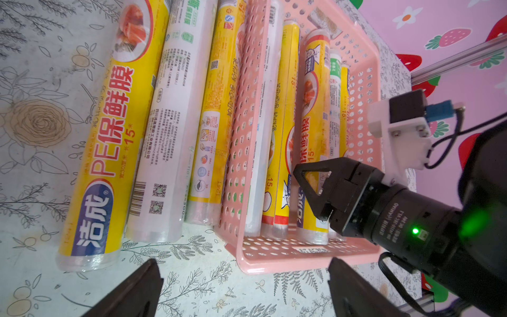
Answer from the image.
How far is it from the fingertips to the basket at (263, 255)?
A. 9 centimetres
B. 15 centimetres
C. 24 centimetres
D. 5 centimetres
A
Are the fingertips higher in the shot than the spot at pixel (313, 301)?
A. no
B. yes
B
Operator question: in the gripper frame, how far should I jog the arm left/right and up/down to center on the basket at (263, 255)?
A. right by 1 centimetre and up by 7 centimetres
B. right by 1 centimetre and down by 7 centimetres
B
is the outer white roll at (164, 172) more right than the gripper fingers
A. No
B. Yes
A
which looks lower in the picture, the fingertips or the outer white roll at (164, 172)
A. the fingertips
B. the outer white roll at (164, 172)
A
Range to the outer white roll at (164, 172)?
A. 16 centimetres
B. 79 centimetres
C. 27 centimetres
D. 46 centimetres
A
